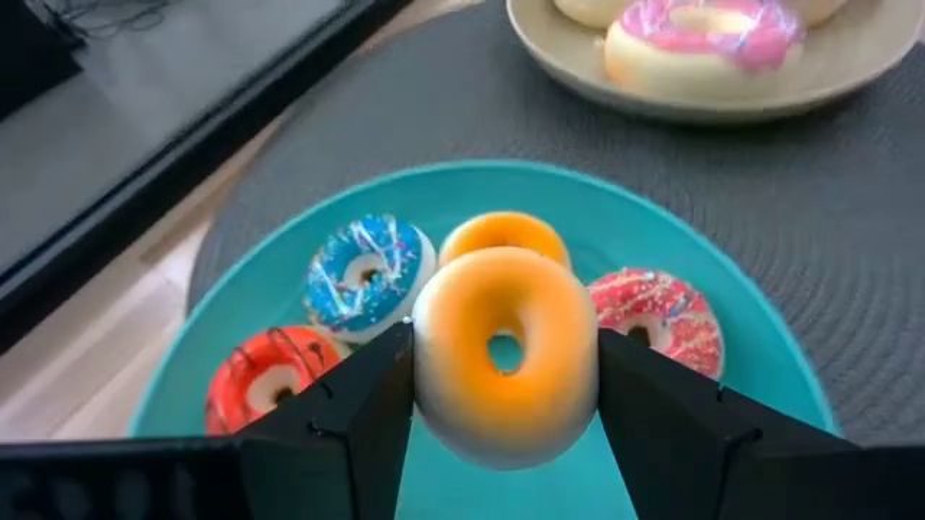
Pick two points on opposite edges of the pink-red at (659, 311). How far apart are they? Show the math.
Real size ≈ 4.1 cm
Edges: (594, 281), (721, 340)
Apparent size = sqrt((721 - 594)^2 + (340 - 281)^2) = 140 px
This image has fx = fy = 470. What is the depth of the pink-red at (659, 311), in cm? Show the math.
Depth = focal length * real size / apparent size = 470 * 4.1 / 140 = 13.8 cm
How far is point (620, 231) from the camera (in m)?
0.172
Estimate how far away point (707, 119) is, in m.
0.201
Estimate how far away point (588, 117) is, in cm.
23.4
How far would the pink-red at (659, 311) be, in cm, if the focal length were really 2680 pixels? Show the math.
Depth = focal length * real size / apparent size = 2680 * 4.1 / 140 = 78.5 cm
